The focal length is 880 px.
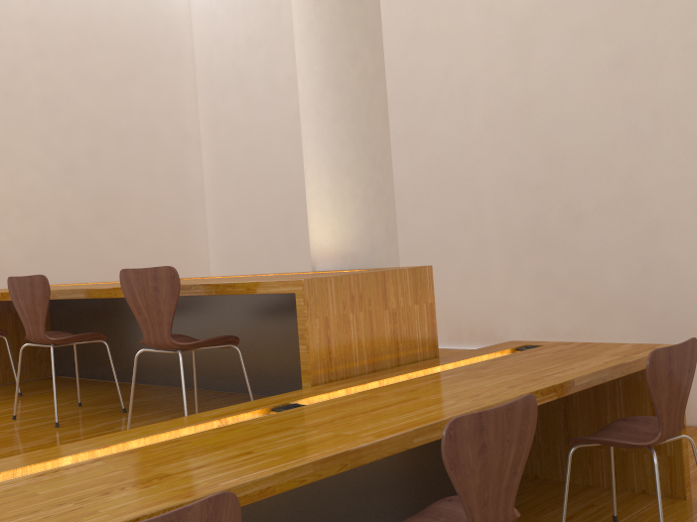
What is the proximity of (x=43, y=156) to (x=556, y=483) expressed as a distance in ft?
14.2

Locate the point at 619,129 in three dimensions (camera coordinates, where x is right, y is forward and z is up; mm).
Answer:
(1497, 4970, 730)

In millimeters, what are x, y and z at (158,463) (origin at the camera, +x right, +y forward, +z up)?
(-451, 2071, -482)

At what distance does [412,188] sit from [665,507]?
298 centimetres

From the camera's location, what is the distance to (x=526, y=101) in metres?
5.34

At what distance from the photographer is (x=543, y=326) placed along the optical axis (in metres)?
5.36

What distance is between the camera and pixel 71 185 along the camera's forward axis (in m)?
6.49

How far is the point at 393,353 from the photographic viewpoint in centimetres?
346

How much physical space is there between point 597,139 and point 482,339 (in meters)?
1.44

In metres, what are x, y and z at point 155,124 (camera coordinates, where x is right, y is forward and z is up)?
(-1.57, 7.08, 1.11)

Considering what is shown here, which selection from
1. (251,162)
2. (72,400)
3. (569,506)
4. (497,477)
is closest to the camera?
(497,477)

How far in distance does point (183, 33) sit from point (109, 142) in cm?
125

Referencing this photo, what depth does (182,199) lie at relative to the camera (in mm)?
7254

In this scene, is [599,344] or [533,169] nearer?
[599,344]

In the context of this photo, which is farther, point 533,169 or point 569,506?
point 533,169

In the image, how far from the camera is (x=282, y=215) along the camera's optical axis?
22.3ft

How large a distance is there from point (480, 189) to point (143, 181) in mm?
2832

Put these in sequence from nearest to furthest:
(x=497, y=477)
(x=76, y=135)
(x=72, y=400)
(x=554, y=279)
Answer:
(x=497, y=477) < (x=72, y=400) < (x=554, y=279) < (x=76, y=135)

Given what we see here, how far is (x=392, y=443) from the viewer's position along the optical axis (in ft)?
7.29

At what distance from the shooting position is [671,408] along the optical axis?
2.91 meters

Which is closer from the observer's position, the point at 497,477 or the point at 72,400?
the point at 497,477

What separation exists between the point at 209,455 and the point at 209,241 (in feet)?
17.7

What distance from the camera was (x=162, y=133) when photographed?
713cm
